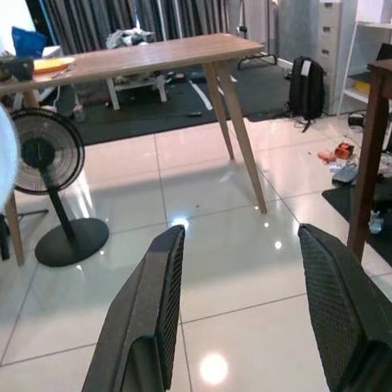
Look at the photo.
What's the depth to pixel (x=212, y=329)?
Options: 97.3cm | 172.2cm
97.3cm
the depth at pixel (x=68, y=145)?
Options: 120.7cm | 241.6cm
120.7cm
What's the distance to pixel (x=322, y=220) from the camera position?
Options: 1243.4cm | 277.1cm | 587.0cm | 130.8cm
130.8cm
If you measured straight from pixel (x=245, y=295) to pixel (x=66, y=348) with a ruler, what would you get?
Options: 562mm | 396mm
562mm
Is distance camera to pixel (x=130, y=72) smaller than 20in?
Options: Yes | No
No
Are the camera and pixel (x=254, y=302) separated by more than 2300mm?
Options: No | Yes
No
